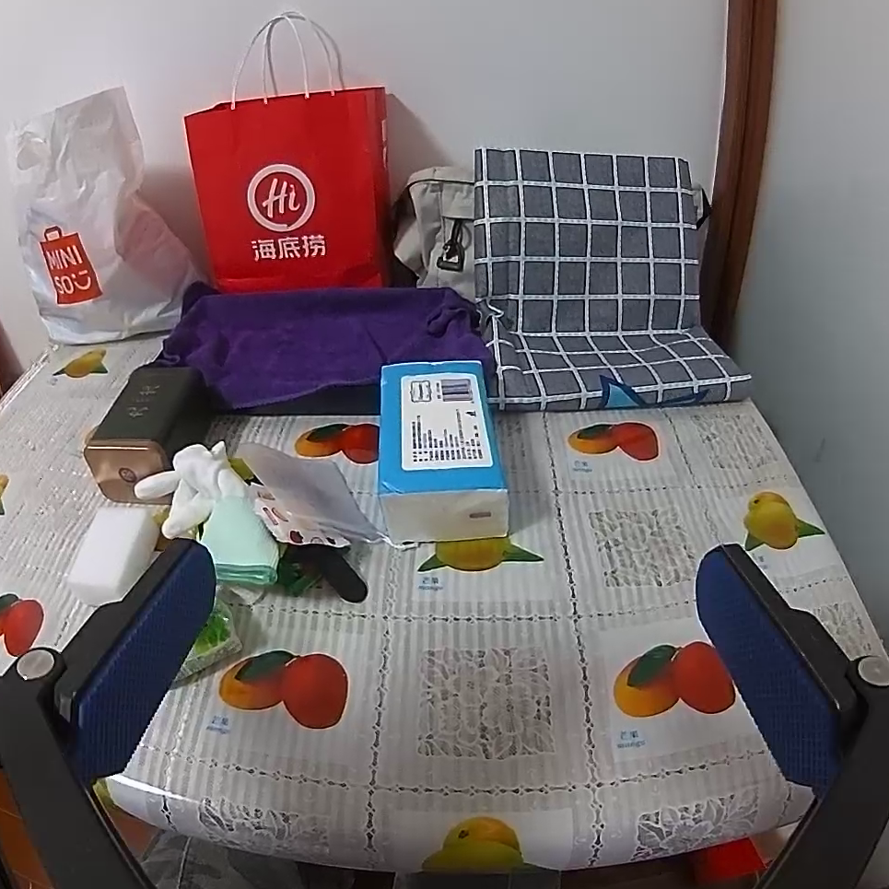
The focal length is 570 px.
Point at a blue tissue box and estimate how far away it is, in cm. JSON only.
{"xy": [442, 481], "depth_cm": 38.6}
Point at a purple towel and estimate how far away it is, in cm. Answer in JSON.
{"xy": [263, 348], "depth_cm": 64.0}
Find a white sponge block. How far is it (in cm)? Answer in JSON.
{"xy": [120, 539], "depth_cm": 36.1}
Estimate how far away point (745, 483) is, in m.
0.45
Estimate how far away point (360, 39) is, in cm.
63.3
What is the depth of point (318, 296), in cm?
69.0
